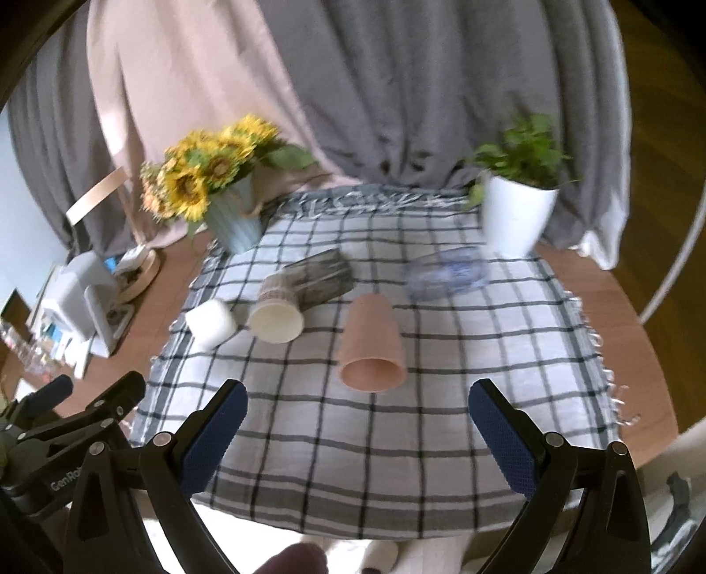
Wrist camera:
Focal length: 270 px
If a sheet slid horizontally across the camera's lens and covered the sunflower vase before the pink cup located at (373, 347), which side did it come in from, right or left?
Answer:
left
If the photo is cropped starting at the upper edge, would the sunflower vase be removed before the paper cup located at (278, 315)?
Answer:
yes
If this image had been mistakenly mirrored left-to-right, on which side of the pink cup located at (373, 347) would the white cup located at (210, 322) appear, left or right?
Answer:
right
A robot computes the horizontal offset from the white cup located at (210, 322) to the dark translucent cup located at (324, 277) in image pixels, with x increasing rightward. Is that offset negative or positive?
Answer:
positive
